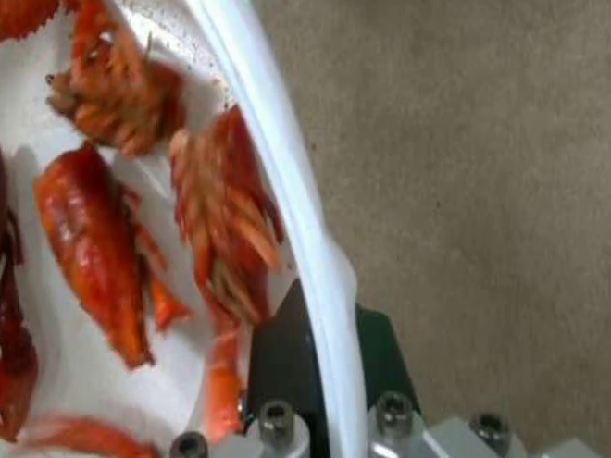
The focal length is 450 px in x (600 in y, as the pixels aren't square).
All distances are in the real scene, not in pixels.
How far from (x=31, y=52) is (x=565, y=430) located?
0.779m

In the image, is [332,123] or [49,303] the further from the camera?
[332,123]

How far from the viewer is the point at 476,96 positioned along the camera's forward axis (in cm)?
69.5

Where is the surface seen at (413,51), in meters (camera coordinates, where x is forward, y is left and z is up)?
(0.719, -0.165, 0.204)

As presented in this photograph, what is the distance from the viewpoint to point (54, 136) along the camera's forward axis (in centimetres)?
16.8

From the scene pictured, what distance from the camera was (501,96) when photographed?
2.239 ft

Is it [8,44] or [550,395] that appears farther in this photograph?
[550,395]

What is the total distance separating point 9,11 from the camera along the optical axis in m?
0.157

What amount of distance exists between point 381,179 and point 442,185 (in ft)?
0.314

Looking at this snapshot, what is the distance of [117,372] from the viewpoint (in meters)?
0.173

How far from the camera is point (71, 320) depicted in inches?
6.77

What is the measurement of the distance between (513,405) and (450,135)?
1.088 feet

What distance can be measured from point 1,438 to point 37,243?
63mm

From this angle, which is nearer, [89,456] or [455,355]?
[89,456]

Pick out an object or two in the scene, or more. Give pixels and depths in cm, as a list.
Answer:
- container (31,277): 17.1 cm

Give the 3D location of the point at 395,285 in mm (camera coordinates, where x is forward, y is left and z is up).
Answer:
(769, -151, -72)

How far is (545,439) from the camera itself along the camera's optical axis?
703 mm

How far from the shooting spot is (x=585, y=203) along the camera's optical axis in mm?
654
